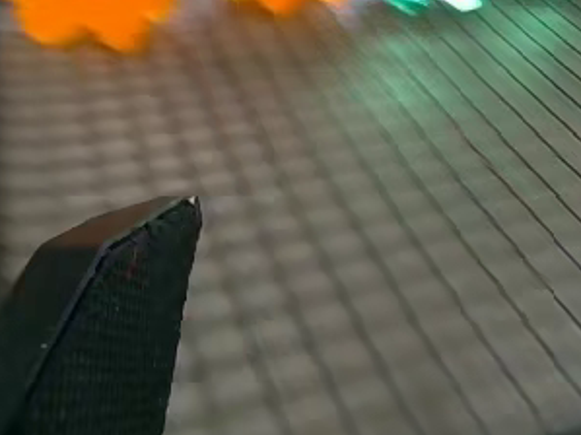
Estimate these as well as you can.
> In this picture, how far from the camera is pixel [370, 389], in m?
approx. 0.167 m
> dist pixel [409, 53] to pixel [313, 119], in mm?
approx. 61 mm
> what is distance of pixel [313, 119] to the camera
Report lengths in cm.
approx. 25.2 cm
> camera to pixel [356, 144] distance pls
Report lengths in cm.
approx. 24.0 cm
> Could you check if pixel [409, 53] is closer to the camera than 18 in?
yes
